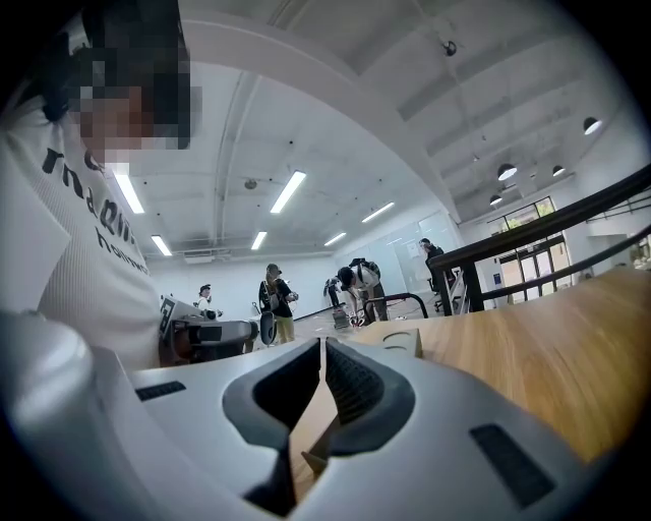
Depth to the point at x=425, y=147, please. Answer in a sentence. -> From the viewpoint of this photo, the point at x=425, y=147 is 264.6 cm away.
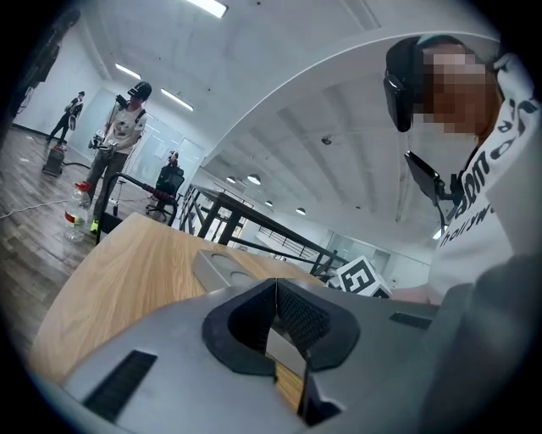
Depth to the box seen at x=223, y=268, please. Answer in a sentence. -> From the viewpoint of this photo, the box seen at x=223, y=268 is 29.8 cm away.
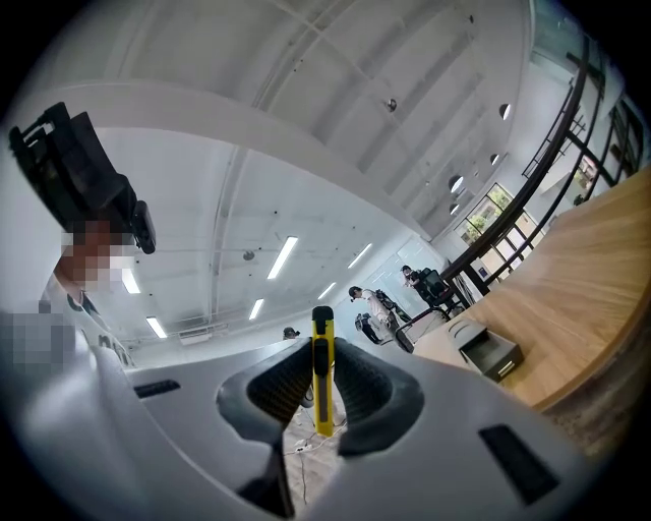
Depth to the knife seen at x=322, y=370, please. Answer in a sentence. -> From the viewpoint of this photo, the knife seen at x=322, y=370 is 9.6 cm away.
